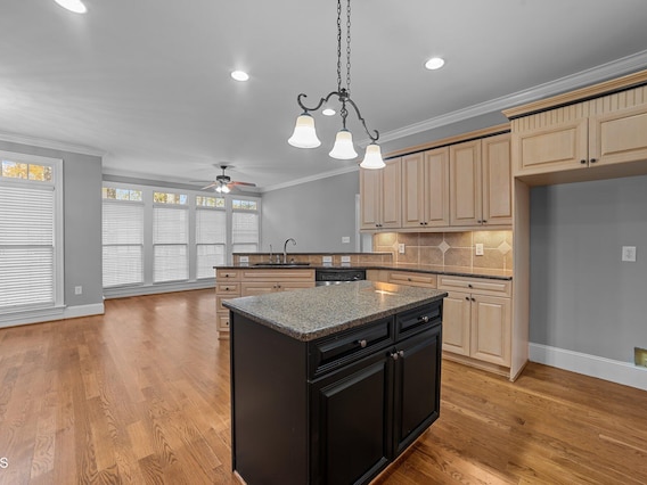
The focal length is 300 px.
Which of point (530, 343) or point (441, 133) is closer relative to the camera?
point (530, 343)

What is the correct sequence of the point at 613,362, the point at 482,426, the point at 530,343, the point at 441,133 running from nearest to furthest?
the point at 482,426
the point at 613,362
the point at 530,343
the point at 441,133

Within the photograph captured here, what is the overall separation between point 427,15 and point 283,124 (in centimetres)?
241

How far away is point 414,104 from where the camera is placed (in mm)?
3326

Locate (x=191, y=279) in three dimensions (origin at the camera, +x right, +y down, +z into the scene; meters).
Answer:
(-3.32, 0.93, 7.88)

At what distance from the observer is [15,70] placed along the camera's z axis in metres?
2.80

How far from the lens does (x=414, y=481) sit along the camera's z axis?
1621mm

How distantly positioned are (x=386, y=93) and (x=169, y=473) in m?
3.47

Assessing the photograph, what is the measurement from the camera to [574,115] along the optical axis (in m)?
2.35

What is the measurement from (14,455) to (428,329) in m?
2.58

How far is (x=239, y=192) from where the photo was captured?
8.71 meters

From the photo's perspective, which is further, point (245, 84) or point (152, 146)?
point (152, 146)

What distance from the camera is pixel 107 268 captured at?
22.0 feet

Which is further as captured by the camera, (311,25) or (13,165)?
(13,165)

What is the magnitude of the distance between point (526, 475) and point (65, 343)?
482 cm

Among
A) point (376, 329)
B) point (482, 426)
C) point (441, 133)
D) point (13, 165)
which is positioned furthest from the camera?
point (13, 165)

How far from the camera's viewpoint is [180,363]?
322 centimetres

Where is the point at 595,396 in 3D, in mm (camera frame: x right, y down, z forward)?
(2200, 1245, 2377)

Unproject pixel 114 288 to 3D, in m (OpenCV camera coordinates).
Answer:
(-4.50, 0.99, 6.78)

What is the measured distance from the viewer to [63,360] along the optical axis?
3.33 metres

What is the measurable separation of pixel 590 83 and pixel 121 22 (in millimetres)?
3792

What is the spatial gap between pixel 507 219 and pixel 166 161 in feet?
19.3

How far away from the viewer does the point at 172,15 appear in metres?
2.09
